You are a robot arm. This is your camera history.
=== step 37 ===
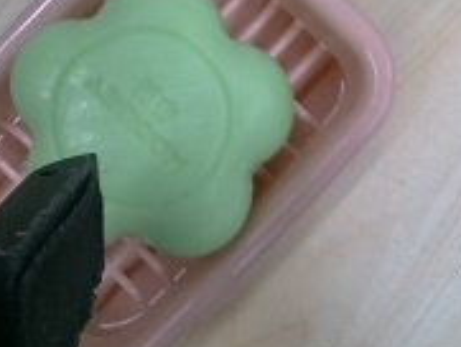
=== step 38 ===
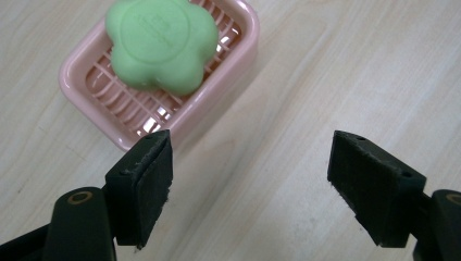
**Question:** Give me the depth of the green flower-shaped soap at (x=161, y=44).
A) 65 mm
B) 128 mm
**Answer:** B) 128 mm

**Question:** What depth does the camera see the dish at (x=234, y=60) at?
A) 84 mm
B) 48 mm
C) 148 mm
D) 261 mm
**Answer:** C) 148 mm

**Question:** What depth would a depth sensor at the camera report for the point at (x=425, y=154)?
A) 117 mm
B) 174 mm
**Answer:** B) 174 mm

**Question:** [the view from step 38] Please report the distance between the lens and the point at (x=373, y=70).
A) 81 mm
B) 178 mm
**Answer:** B) 178 mm

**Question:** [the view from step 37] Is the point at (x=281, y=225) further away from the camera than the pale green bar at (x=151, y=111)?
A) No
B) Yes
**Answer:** B) Yes

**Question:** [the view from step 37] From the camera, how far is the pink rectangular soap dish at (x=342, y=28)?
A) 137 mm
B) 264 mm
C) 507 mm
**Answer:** A) 137 mm

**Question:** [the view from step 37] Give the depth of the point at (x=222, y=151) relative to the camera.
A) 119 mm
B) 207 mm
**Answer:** A) 119 mm

